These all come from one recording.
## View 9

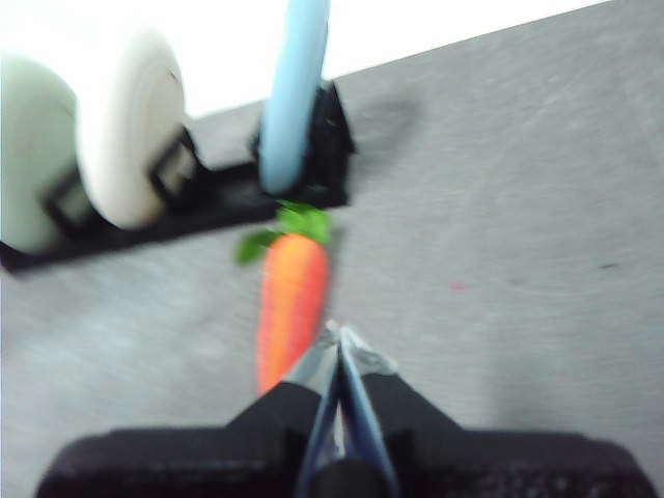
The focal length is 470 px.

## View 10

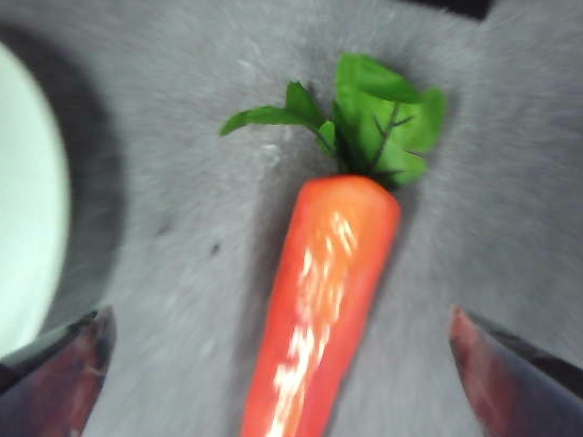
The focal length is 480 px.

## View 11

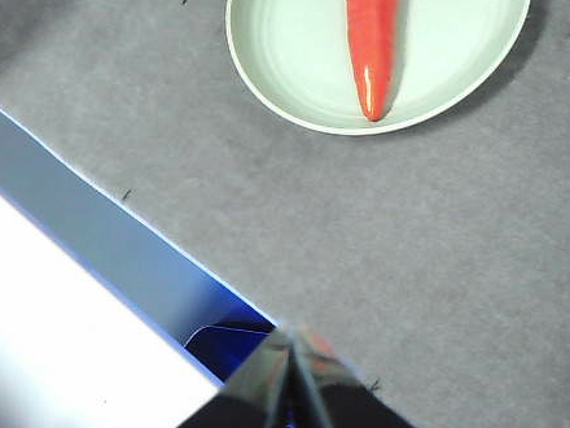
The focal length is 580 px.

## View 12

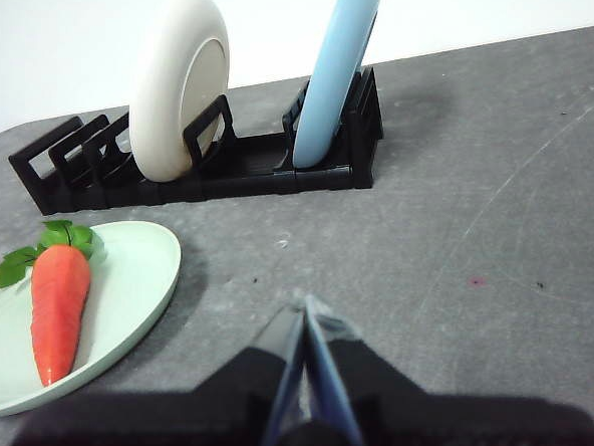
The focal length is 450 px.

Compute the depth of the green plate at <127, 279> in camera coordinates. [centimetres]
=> Maybe 38.9 centimetres.
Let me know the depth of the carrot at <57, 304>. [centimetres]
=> It's about 33.3 centimetres away.
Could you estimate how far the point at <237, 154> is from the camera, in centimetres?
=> Maybe 53.7 centimetres.
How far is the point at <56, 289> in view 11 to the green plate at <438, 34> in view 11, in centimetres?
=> Estimated: 31.4 centimetres.
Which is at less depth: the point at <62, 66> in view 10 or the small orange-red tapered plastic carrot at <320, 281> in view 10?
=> The small orange-red tapered plastic carrot at <320, 281> in view 10 is the nearer one.
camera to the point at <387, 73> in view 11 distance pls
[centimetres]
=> It's about 37.5 centimetres away.
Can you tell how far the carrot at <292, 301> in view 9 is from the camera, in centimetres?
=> Roughly 30.4 centimetres from the viewpoint.
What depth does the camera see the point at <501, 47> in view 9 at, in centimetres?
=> Approximately 61.4 centimetres.
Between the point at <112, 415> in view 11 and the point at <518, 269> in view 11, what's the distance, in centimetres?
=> About 26.6 centimetres.
